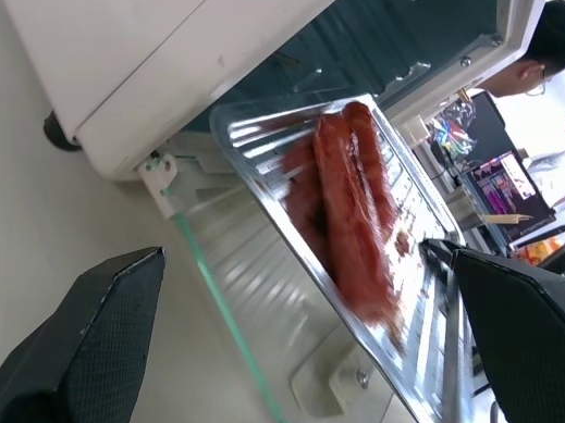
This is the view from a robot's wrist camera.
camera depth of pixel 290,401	20.4cm.
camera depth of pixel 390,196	20.6cm.
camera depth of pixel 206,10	12.8cm.
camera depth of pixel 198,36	13.1cm.
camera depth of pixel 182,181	17.1cm.
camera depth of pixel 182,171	17.0cm.
